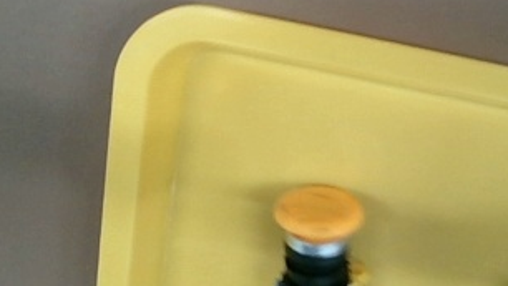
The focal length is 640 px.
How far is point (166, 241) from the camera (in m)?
0.31
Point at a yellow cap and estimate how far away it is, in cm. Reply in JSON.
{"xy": [317, 215], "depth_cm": 28.0}
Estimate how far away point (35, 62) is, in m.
0.28
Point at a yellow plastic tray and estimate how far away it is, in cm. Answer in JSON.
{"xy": [505, 182], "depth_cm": 29.3}
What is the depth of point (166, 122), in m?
0.28
